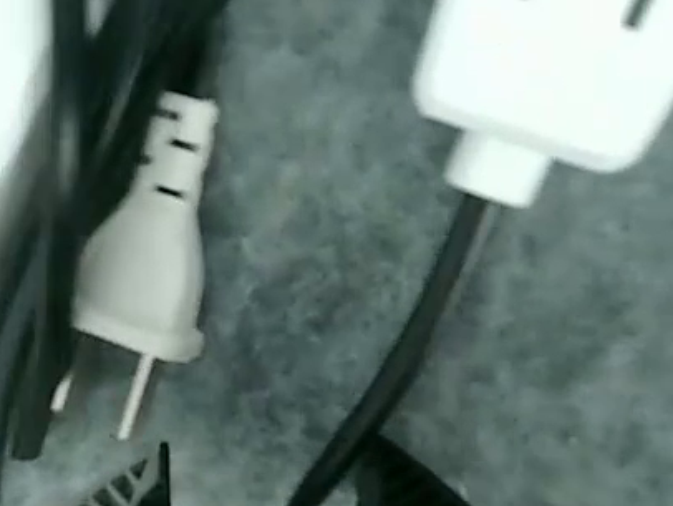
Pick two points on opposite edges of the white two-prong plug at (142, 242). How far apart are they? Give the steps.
Actual size: about 5.2 cm
Edges: (131, 427), (151, 116)
Size in pixels = sqrt((151 - 131)^2 + (427 - 116)^2) = 312 px
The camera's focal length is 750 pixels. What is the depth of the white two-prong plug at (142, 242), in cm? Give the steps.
Depth = focal length * actual size / size in pixels = 750 * 5.2 / 312 = 12.5 cm
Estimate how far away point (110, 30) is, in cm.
10.8
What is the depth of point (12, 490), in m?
0.149
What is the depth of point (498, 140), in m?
0.096
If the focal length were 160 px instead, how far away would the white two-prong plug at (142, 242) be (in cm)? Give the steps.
Depth = focal length * actual size / size in pixels = 160 * 5.2 / 312 = 2.7 cm
